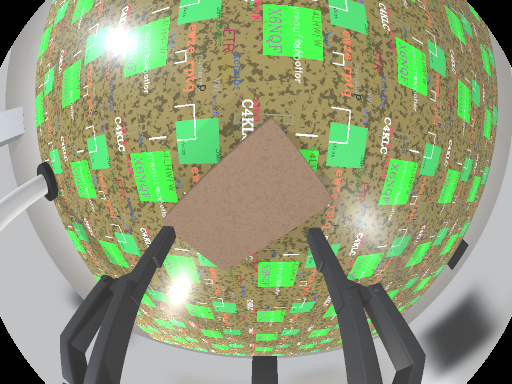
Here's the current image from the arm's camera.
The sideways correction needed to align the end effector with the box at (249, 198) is 0.5 centimeters to the right.
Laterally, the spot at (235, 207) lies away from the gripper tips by 1.0 centimeters to the left.
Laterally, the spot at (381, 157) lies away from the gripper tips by 16.9 centimeters to the right.
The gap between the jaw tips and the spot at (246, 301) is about 27.4 centimeters.
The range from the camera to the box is 17.3 centimeters.
